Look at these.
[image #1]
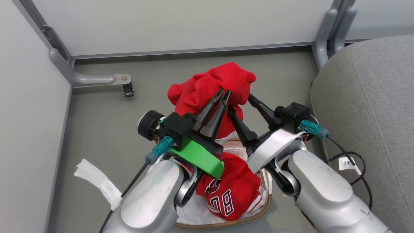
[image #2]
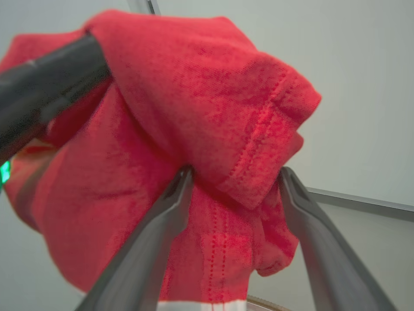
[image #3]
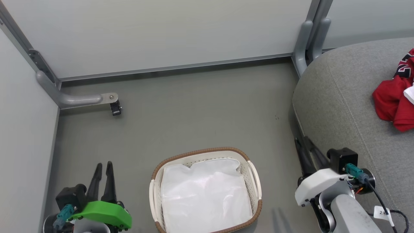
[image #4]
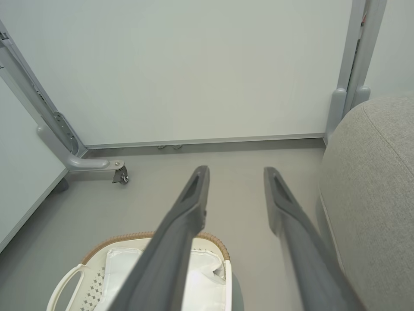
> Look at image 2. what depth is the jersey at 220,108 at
About 87 millimeters from the camera.
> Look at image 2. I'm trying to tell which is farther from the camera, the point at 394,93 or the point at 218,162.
That would be the point at 394,93.
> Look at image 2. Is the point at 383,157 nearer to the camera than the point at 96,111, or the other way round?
That would be the point at 96,111.
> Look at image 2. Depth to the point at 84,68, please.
Its depth is about 77 millimeters.
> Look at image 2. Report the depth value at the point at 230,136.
91 millimeters.
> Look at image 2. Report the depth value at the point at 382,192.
Roughly 549 millimeters from the viewpoint.
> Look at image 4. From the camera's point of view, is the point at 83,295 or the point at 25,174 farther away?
The point at 25,174 is further.
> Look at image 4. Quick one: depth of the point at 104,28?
Approximately 597 millimeters.
